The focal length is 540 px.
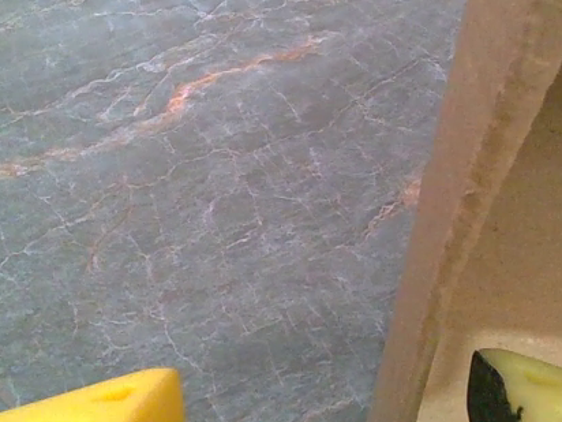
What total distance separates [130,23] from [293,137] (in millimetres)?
117

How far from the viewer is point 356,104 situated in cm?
24.4

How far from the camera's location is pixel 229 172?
0.721 ft

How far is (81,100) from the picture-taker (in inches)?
9.65

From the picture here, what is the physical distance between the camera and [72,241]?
0.201 metres

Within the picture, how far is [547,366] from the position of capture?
7.9 cm

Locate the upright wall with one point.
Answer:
(487, 139)

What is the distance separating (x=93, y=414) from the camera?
7.8 centimetres

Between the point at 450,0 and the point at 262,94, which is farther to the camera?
the point at 450,0

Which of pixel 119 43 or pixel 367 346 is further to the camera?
pixel 119 43

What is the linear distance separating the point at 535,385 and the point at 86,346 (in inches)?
5.62

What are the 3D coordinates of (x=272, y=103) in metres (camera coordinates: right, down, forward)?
(-0.004, -0.049, 0.244)

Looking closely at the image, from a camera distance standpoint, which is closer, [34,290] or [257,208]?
[34,290]

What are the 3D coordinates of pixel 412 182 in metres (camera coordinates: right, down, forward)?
(0.054, -0.012, 0.217)

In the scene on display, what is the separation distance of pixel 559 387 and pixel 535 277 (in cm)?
5.2

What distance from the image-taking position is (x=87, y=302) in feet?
0.610

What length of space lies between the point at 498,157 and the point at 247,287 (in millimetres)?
134

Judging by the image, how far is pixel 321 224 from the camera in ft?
0.671
